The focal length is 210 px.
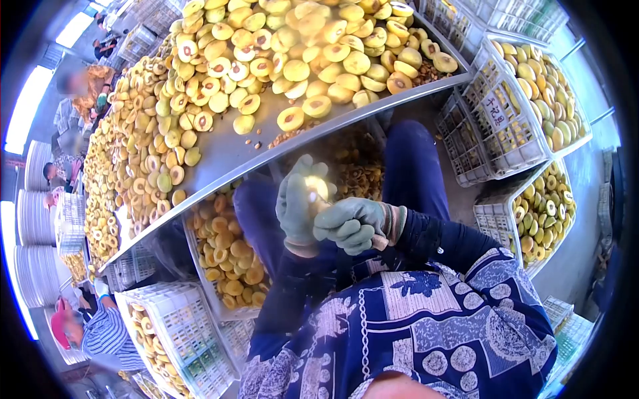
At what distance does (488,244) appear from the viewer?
0.22 meters

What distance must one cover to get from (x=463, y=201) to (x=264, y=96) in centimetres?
88.6

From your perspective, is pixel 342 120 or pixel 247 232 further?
pixel 247 232

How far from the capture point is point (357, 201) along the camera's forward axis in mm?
279

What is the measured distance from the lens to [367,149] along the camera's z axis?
0.66m

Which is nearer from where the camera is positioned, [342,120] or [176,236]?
[342,120]

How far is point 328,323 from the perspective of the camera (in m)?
0.23

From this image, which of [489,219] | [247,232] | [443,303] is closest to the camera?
[443,303]

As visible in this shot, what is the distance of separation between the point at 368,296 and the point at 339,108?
0.40 metres

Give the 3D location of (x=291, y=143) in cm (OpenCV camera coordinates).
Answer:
(-4.7, -11.5, 42.4)

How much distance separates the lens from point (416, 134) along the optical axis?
0.37 metres

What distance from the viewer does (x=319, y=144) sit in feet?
2.32

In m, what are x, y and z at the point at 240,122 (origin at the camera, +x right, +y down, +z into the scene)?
(-0.193, -0.199, 0.494)

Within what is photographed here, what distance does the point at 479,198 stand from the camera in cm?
68.0

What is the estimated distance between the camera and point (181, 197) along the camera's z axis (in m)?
0.53

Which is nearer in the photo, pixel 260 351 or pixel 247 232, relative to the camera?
pixel 260 351

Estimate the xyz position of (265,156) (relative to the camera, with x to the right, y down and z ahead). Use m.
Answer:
(-0.104, -0.091, 0.433)

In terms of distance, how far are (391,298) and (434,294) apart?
0.198 feet

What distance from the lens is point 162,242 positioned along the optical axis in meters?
0.84

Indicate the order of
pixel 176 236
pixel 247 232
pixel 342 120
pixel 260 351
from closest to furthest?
1. pixel 260 351
2. pixel 342 120
3. pixel 247 232
4. pixel 176 236

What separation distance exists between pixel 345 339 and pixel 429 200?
29.9 centimetres

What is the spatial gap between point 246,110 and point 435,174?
1.566 ft

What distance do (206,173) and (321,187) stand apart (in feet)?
1.26
